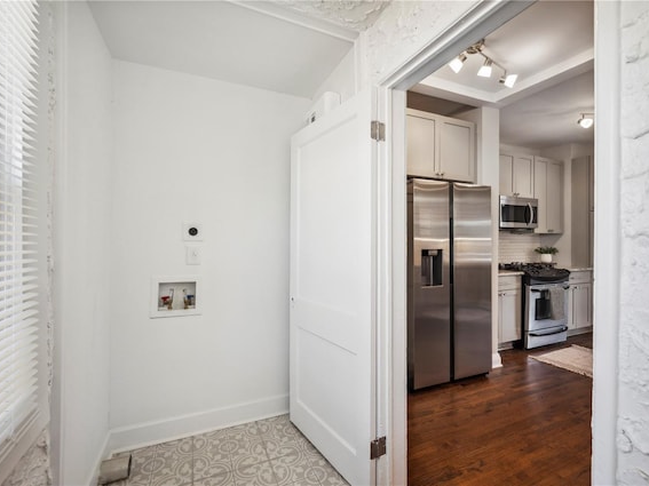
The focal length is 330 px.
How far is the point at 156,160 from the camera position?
207 centimetres

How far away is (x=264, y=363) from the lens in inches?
94.2

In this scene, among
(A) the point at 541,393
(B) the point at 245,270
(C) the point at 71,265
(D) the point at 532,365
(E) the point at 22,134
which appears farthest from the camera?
(D) the point at 532,365

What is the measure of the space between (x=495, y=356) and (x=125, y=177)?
3688mm

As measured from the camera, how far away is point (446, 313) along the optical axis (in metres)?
2.94

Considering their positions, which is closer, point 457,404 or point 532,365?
point 457,404

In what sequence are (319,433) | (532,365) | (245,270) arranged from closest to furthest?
(319,433) → (245,270) → (532,365)

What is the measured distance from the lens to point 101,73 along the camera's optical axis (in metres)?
1.72

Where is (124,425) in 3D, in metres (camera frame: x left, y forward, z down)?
(1.23, 1.98, 1.13)

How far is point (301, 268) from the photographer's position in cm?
218

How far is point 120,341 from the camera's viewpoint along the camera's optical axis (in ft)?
6.50

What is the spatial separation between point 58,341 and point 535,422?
2934 millimetres

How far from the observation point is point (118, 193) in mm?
1977

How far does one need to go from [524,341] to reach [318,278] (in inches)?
127

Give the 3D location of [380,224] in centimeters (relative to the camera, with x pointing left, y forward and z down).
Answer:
(-27, 161, -9)

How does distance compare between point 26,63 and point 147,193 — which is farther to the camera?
point 147,193

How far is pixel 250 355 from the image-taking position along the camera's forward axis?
2340mm

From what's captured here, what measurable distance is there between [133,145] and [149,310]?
3.42ft

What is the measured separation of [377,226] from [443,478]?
1.43 m

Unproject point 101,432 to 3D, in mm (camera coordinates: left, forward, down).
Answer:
(1240, 1780, 1054)

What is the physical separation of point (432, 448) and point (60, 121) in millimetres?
2574

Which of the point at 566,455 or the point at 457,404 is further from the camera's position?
the point at 457,404

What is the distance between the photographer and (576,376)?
10.7ft
